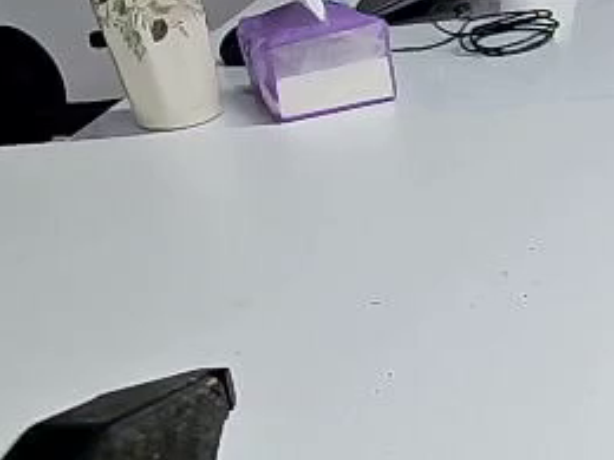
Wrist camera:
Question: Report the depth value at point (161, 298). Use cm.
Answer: 37.7 cm

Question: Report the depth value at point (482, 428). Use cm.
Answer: 24.2 cm

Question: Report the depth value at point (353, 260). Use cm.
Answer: 37.7 cm

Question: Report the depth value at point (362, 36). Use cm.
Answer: 56.3 cm

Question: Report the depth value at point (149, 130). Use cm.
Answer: 62.4 cm

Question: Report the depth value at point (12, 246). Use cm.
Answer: 47.3 cm

